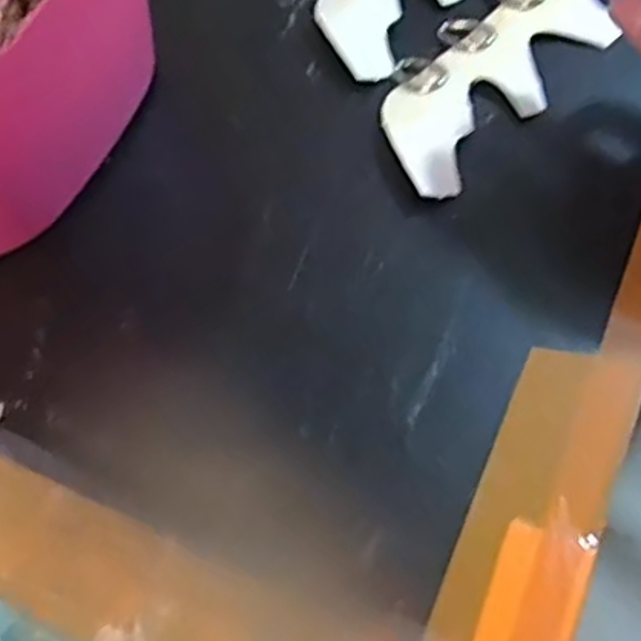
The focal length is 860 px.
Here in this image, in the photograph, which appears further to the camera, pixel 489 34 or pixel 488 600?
pixel 489 34

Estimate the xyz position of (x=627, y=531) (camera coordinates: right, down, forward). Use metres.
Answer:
(0.364, 0.249, 1.007)

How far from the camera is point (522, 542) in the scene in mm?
302

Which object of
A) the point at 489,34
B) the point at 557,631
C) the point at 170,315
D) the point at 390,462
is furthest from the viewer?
the point at 489,34

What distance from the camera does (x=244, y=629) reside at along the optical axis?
29.6 centimetres

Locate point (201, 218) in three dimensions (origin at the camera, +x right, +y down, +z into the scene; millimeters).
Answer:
(-52, -45, 381)

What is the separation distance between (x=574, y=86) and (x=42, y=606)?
1.032 ft

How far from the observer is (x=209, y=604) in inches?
11.84

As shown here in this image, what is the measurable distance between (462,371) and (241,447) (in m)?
0.09

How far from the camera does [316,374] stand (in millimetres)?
340

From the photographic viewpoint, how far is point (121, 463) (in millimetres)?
327

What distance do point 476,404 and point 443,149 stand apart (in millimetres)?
116

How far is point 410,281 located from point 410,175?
4.7 cm

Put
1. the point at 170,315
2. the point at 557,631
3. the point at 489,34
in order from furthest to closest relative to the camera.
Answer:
the point at 489,34, the point at 170,315, the point at 557,631

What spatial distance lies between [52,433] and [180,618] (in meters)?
0.09

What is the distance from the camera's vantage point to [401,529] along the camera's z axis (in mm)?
308

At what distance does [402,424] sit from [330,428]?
28 mm

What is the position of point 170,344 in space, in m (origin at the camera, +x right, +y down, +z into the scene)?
(-0.060, 0.009, 0.350)

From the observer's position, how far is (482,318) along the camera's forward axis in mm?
350

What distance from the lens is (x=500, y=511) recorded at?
30.8cm

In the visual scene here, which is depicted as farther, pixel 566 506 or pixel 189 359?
pixel 189 359

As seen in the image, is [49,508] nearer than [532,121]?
Yes

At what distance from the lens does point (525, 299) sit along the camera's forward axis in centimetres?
35.2
